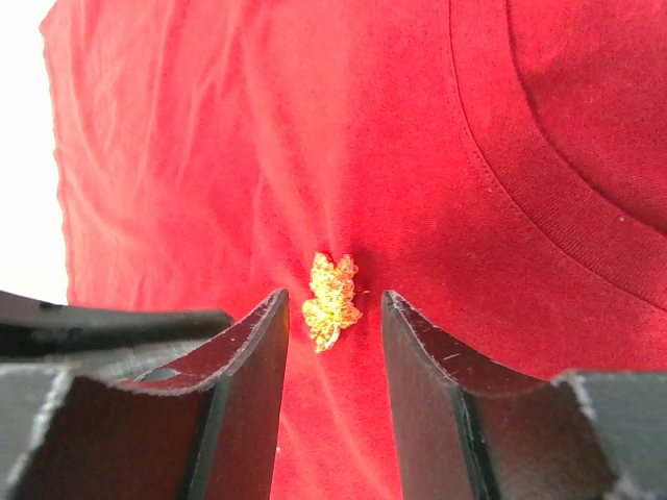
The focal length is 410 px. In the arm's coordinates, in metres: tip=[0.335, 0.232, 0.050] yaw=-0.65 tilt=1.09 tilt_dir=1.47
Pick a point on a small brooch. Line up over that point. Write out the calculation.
Small brooch: at (329, 313)
Spot straight below the gripper: (385, 291)
Error right in the picture ≈ -0.024 m
Error up in the picture ≈ -0.011 m
Picture right, in the arm's axes = (cos(yaw), sin(yaw)) = (cos(-0.65), sin(-0.65)) = (0.796, -0.605)
Picture up, in the arm's axes = (-sin(yaw), cos(yaw)) = (0.605, 0.796)
Move = error right * picture right + error up * picture up = -0.024 * (0.796, -0.605) + (-0.011) * (0.605, 0.796) = (-0.026, 0.006) m
Goal = tip + move = (0.335, 0.232) + (-0.026, 0.006) = (0.309, 0.238) m
Length of the move = sqrt((-0.026)^2 + 0.006^2) = 0.027 m
Lined up already (within 0.02 m)? 0.027 >= 0.02, so no
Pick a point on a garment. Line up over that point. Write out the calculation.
Garment: at (240, 138)
Spot straight below the gripper: (385, 291)
Error right in the picture ≈ -0.102 m
Error up in the picture ≈ 0.081 m
Picture right, in the arm's axes = (cos(yaw), sin(yaw)) = (cos(-0.65), sin(-0.65)) = (0.796, -0.605)
Picture up, in the arm's axes = (-sin(yaw), cos(yaw)) = (0.605, 0.796)
Move = error right * picture right + error up * picture up = -0.102 * (0.796, -0.605) + 0.081 * (0.605, 0.796) = (-0.032, 0.126) m
Goal = tip + move = (0.335, 0.232) + (-0.032, 0.126) = (0.303, 0.358) m
Length of the move = sqrt((-0.032)^2 + 0.126^2) = 0.130 m
Lined up already (within 0.02 m)? 0.130 >= 0.02, so no
